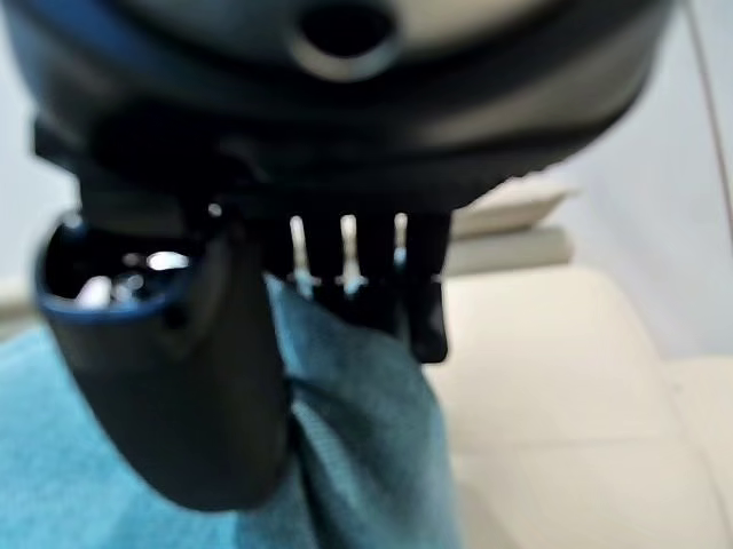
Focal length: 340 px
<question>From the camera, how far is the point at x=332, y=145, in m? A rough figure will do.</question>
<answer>around 0.05 metres</answer>
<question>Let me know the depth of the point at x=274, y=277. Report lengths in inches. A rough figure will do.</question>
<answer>around 4 inches</answer>
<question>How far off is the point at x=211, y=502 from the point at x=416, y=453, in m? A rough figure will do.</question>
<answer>around 0.05 metres</answer>
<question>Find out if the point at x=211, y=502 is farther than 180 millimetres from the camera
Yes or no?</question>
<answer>no</answer>
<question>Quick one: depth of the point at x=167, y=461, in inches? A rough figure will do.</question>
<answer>around 3 inches</answer>
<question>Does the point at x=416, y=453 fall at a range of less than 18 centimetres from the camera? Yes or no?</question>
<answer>yes</answer>
